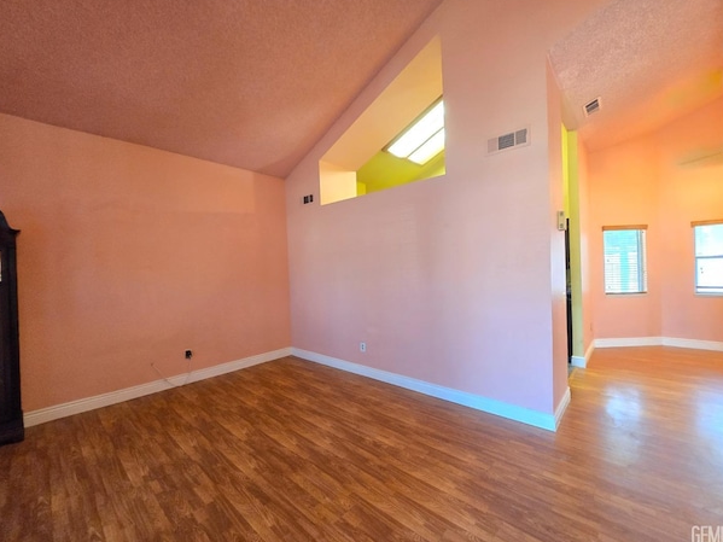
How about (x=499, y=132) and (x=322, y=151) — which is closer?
(x=499, y=132)

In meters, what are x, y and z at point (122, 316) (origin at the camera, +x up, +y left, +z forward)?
(-0.50, 2.62, 3.02)

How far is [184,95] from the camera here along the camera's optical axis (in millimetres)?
2751

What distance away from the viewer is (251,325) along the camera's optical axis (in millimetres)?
4129

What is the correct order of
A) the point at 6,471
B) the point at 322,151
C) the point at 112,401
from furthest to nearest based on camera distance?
1. the point at 322,151
2. the point at 112,401
3. the point at 6,471

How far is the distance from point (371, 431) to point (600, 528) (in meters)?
1.44

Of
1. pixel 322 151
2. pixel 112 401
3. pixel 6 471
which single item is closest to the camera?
pixel 6 471

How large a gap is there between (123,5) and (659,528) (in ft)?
14.8

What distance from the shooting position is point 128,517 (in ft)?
5.05

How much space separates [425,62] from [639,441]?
3.94 meters

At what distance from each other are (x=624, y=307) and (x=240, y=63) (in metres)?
6.26

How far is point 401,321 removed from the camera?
331 centimetres

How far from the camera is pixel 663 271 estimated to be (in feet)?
15.4

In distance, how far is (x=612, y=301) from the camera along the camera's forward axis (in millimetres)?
4723

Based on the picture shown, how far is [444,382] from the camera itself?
2956 mm

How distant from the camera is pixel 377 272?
3.50 metres

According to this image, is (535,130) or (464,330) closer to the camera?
(535,130)

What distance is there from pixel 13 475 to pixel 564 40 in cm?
509

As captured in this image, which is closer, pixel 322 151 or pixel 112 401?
pixel 112 401

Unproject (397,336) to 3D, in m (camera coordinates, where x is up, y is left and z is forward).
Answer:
(-0.77, -0.41, 3.34)

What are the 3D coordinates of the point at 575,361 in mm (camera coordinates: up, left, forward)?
(-1189, -2781, 3819)

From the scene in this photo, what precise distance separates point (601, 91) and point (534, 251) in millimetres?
2116

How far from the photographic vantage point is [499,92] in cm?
253
